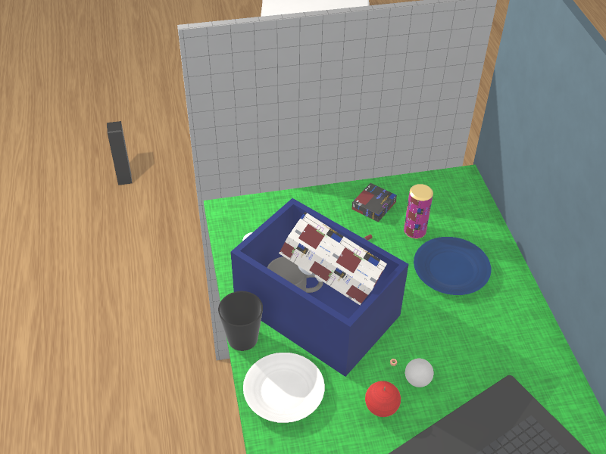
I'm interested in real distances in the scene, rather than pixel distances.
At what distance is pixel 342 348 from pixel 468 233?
1.679 feet

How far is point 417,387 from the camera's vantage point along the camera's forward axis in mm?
1630

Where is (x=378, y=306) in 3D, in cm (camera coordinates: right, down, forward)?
(14.9, 15.6, 160.0)

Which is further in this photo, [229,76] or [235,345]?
[229,76]

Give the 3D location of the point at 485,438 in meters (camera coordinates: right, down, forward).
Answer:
(0.347, 0.402, 1.541)

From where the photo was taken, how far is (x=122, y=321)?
9.121 ft

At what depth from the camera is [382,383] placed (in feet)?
5.139

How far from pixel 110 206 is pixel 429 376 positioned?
1890 millimetres

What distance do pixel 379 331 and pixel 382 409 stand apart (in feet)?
0.642

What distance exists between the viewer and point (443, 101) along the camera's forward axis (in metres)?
2.058

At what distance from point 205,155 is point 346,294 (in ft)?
1.990

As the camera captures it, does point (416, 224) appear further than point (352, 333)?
Yes

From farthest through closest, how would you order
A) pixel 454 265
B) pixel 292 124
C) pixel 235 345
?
pixel 292 124 > pixel 454 265 > pixel 235 345

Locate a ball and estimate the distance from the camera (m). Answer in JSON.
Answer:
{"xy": [419, 372], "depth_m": 1.593}

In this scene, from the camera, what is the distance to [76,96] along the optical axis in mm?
3631

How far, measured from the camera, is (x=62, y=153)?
3.369m

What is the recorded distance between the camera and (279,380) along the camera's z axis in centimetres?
163.2

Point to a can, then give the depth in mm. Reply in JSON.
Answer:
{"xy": [418, 210], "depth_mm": 1837}

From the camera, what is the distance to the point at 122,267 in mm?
2948
